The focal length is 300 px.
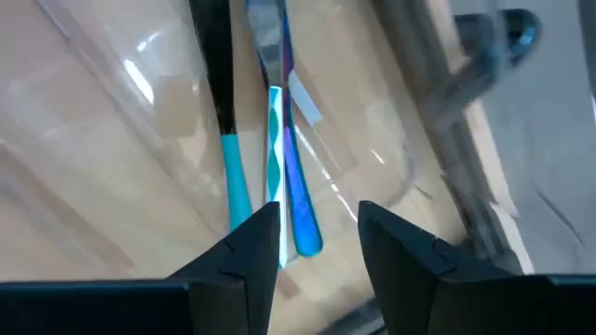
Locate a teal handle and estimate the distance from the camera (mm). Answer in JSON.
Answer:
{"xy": [231, 158], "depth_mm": 181}

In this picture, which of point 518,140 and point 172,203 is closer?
point 172,203

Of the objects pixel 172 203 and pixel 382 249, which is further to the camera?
pixel 172 203

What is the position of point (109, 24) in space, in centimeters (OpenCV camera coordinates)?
(-9.5, -7.1, 15.3)

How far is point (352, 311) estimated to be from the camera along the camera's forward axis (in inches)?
9.92

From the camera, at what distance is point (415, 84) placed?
18.4cm

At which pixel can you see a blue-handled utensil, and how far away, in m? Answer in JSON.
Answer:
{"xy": [301, 200], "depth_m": 0.201}

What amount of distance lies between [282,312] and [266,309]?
0.174 meters

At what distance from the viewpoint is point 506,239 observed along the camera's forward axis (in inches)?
9.21

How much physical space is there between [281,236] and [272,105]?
0.087 m

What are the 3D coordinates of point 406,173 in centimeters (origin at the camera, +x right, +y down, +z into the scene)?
(7.9, 0.6, 21.8)

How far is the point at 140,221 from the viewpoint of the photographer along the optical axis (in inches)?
7.51

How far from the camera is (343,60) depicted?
182 millimetres

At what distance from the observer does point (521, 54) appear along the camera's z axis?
0.541 ft

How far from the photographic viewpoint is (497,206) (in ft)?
0.719

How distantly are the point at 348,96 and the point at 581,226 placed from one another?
0.252 m

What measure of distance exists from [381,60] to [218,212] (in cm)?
14.2

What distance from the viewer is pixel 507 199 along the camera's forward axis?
0.748 feet

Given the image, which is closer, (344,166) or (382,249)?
(382,249)
